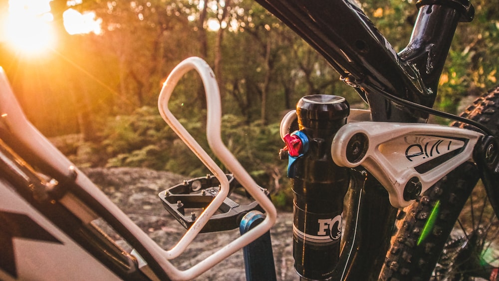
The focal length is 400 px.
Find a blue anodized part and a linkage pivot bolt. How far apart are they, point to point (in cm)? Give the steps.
Blue anodized part: at (301, 154), depth ≈ 33.4 cm
Linkage pivot bolt: at (357, 147), depth ≈ 32.6 cm
Offset across the image ≈ 4.5 cm
Depth offset = 33.4 − 32.6 = 0.8 cm
Straight-line distance = √(offset across the image² + depth offset²) = √(4.5² + 0.8²) = 4.6 cm
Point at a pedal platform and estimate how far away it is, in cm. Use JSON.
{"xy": [201, 198], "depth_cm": 40.4}
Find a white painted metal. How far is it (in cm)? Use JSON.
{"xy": [405, 153], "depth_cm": 37.4}
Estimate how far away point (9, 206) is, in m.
0.24
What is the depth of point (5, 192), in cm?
24.0
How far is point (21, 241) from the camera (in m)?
0.24
